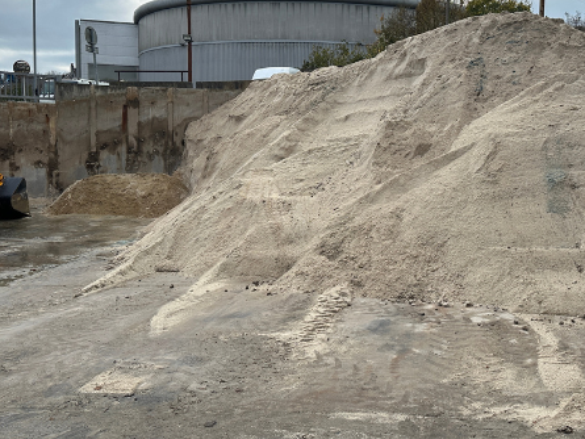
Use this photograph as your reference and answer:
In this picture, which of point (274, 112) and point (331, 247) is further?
point (274, 112)

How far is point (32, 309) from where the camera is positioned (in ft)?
22.1

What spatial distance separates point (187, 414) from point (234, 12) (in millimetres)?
36975

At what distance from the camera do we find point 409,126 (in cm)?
928

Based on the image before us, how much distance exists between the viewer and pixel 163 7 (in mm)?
41218

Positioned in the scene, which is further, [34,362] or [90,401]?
[34,362]

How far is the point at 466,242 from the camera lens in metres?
6.91

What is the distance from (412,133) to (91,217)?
8.73 meters

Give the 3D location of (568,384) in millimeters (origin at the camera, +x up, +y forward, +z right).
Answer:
(-1056, 4212, 1765)

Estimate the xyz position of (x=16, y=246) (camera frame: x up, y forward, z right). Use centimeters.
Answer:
(-44, 1122, -445)

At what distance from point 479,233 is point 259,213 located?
9.63 feet

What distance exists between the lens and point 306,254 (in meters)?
7.49

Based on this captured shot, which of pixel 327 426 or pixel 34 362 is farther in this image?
pixel 34 362

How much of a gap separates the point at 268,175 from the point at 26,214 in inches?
297

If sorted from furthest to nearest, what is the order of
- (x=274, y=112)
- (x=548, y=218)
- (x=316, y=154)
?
1. (x=274, y=112)
2. (x=316, y=154)
3. (x=548, y=218)

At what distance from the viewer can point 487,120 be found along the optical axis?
8.72 metres

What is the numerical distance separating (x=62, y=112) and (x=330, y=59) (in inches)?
606

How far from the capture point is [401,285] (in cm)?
666

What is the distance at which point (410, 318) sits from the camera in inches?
229

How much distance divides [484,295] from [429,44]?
21.3 ft

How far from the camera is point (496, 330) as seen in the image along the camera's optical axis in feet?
17.6

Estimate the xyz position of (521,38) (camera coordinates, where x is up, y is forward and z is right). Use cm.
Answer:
(277, 1016, 351)

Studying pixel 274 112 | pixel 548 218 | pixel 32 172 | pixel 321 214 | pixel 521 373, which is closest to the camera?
pixel 521 373
